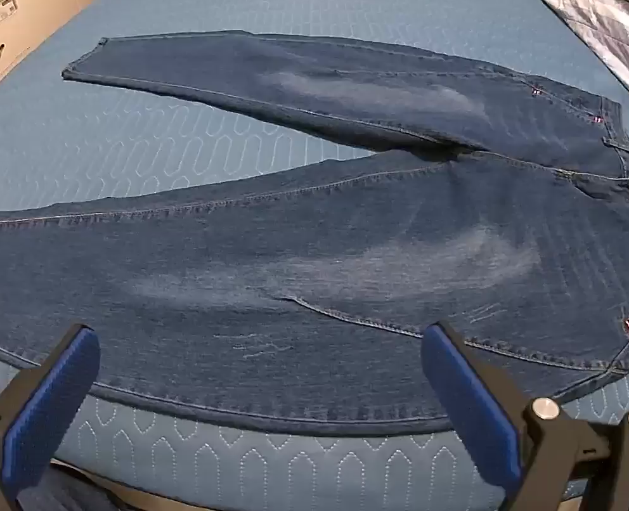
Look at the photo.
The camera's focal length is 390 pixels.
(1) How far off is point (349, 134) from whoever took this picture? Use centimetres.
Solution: 39.9 cm
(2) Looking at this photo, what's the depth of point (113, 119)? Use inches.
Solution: 18.1 in
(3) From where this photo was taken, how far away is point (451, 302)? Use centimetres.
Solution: 29.4 cm
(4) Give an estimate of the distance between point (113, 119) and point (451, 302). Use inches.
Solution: 18.4 in
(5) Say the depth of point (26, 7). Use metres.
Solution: 1.274 m
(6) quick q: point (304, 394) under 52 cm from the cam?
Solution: yep
